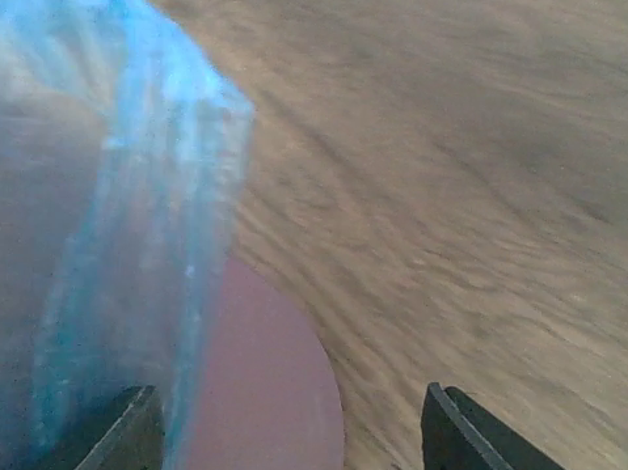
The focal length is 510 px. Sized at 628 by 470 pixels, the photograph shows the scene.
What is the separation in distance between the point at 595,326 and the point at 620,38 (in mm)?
159

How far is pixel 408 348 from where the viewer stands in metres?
0.263

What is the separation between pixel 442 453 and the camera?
85 millimetres

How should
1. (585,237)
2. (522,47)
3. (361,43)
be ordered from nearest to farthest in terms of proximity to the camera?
(585,237) → (522,47) → (361,43)

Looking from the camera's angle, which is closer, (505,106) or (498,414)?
(498,414)

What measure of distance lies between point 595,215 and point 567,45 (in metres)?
0.103

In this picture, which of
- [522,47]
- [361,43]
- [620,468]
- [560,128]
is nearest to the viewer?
[620,468]

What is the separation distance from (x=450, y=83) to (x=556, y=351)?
16.1 cm

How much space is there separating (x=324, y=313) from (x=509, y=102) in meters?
0.157

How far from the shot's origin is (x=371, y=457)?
0.251 meters

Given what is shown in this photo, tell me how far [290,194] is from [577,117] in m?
0.163

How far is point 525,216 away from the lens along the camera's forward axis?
267 millimetres

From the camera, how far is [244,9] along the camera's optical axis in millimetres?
385

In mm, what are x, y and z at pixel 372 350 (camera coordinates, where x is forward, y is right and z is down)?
(268, 30, 60)

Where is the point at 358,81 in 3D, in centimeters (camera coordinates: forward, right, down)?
(32.9, 2.8, -9.8)

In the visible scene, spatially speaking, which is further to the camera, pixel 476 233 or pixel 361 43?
pixel 361 43

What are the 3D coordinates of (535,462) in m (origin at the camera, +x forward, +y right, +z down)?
(0.065, 0.028, 0.028)

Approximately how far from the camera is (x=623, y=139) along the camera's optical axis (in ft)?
0.870

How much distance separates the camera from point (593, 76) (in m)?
0.281

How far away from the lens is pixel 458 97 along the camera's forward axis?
0.302 metres

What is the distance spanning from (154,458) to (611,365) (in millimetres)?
216

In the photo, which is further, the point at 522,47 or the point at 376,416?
the point at 522,47

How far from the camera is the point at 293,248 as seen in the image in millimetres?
303
